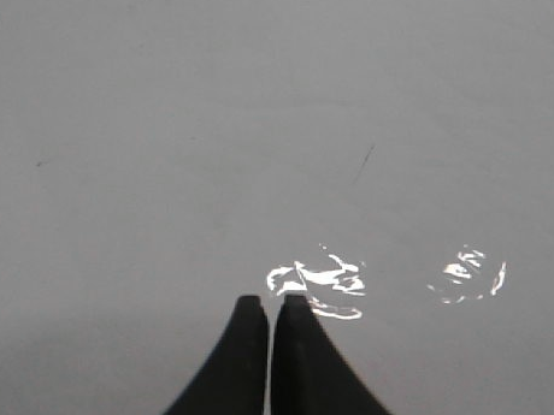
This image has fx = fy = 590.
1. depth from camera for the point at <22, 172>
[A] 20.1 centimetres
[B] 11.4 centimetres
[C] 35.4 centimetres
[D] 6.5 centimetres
[A]
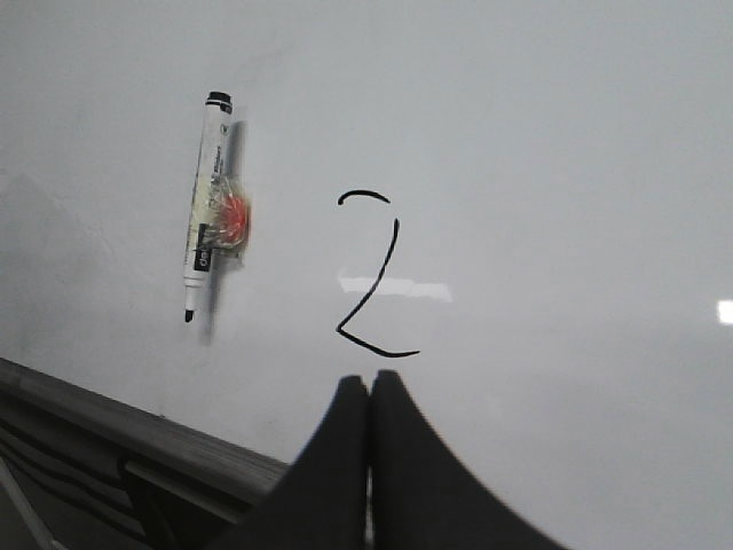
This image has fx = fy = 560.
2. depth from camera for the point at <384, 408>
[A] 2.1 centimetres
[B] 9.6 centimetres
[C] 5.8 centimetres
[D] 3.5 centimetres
[B]
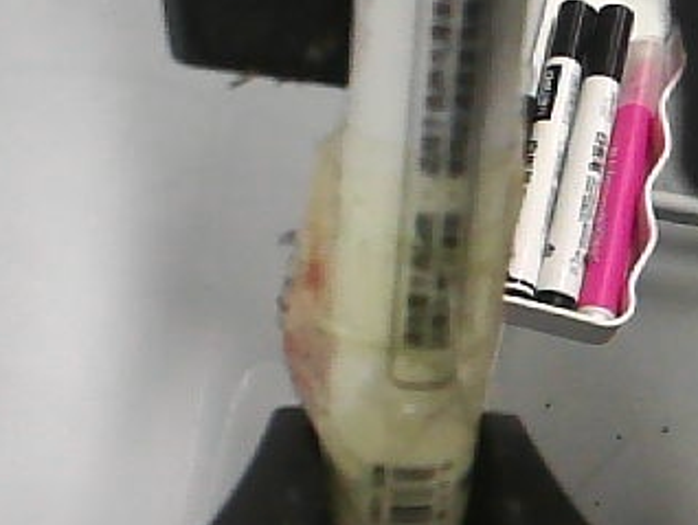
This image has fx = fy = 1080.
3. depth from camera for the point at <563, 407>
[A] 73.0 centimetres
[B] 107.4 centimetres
[B]
